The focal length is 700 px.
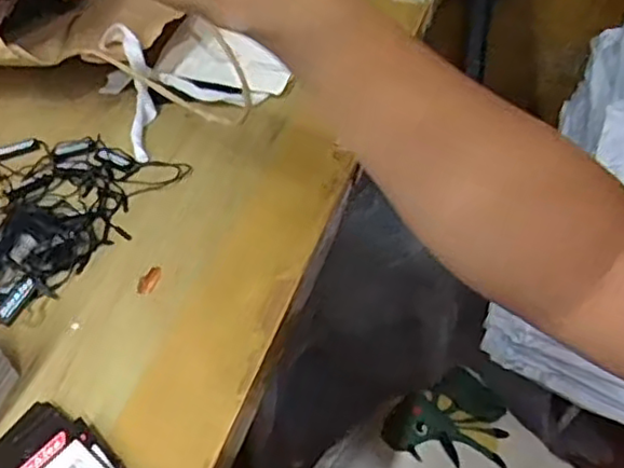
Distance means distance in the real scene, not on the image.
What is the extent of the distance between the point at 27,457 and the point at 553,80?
3.759 ft

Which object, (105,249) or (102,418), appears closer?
(102,418)

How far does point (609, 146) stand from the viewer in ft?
2.172

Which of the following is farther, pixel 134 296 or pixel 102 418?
pixel 134 296

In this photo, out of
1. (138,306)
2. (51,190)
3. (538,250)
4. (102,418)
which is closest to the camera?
(538,250)

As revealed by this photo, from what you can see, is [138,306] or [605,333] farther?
[138,306]

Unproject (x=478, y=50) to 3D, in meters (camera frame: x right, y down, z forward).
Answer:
(0.293, -0.323, 1.209)

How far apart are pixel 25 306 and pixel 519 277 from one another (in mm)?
249

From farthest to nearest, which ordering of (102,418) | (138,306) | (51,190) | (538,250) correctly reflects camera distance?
1. (51,190)
2. (138,306)
3. (102,418)
4. (538,250)

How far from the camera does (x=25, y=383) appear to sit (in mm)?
342

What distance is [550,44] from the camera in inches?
47.27

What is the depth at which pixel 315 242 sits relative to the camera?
39.5 cm

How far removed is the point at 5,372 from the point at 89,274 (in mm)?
75

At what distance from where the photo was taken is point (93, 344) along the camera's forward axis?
35.7cm

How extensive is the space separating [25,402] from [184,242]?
11.6cm

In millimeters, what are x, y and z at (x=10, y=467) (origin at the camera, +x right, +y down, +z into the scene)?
(-126, 97, 303)

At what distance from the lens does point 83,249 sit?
39.5 cm

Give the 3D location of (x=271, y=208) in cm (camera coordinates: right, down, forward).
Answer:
(-2.4, -1.5, 41.3)

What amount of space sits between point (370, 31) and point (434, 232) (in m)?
0.095

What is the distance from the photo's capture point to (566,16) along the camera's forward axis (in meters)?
1.169

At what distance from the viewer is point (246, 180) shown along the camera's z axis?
42.9 centimetres

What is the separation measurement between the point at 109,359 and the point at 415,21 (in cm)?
34.5

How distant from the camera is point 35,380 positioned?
1.124 ft
